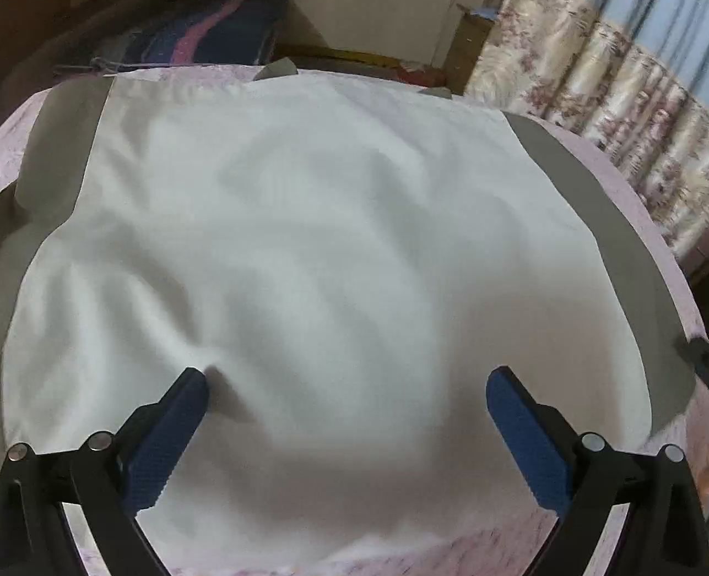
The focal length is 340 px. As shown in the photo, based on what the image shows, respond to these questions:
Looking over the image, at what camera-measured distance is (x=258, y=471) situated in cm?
10.2

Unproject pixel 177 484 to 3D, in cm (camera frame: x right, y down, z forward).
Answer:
(-6.1, 6.9, 9.2)

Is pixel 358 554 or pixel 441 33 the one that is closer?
pixel 358 554

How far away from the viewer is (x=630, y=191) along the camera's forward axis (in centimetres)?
42.0

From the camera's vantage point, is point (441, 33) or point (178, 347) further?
point (441, 33)

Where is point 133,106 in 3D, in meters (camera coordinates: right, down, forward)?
(-0.172, -0.141, 0.196)

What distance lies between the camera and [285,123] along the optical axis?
0.220 m

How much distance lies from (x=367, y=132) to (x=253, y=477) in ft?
0.744

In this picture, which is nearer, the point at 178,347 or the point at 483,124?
the point at 178,347

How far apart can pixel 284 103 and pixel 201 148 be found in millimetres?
73

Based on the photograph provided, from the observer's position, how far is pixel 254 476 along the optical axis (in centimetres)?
10.1

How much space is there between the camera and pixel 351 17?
1871mm

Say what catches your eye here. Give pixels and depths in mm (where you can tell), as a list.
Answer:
- large white garment [300, 265]
- dark striped blanket [201, 34]: 905 mm

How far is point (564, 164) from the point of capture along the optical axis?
26.1 cm

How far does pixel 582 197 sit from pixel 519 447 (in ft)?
0.804

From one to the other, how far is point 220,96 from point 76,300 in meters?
0.195

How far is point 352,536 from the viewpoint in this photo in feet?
0.320

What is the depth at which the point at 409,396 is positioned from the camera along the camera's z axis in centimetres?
12.8
